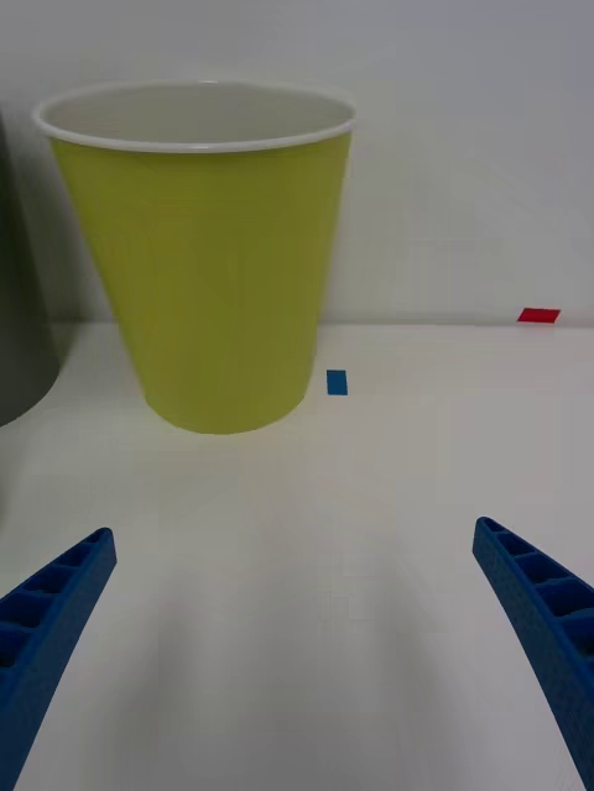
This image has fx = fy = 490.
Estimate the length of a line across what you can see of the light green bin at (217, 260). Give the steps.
Real size ≈ 27.5 cm
Opposite edges: (166, 420), (196, 81)
Size in the image = √((196 − 166)² + (420 − 81)²) = 340 px
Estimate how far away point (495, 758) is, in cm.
24.5
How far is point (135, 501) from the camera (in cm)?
35.5
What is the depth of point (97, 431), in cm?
40.7
